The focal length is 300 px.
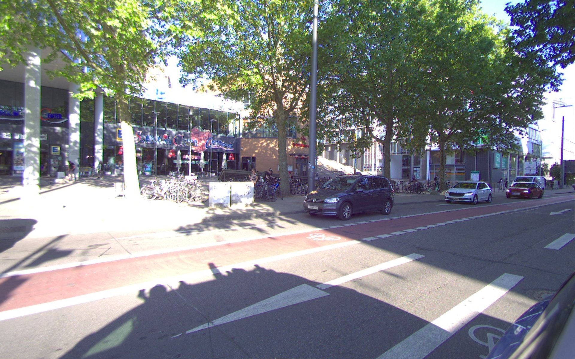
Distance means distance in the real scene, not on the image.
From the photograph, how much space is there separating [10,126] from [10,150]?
2.07m

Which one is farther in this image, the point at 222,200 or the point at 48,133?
the point at 48,133

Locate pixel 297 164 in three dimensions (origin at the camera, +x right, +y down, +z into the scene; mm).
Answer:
(2415, -1948, 50624)

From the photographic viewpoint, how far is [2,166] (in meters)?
29.4

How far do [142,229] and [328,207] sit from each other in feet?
19.5

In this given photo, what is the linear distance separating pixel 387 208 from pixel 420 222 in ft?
7.69

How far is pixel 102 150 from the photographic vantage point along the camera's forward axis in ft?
116

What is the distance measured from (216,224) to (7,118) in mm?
31414

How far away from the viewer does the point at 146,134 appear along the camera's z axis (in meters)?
38.2

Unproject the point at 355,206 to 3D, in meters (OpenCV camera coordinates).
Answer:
(2.68, 1.08, 11.03)

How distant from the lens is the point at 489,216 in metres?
11.9

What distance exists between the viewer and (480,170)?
2079 inches

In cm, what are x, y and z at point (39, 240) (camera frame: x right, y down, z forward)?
(-543, 138, 660)

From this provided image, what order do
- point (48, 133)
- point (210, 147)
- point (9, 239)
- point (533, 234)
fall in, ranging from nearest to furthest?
point (9, 239)
point (533, 234)
point (48, 133)
point (210, 147)

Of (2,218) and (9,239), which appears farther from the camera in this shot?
(2,218)

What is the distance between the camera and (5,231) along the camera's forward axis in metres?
7.20

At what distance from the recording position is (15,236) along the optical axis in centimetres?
686

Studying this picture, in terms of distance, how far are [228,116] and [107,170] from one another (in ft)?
75.4

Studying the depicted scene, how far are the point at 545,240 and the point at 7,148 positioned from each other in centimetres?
3819

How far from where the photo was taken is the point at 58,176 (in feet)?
83.5

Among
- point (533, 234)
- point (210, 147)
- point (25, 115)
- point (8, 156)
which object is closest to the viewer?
point (533, 234)

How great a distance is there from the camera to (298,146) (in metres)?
45.6

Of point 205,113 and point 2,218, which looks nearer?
point 2,218
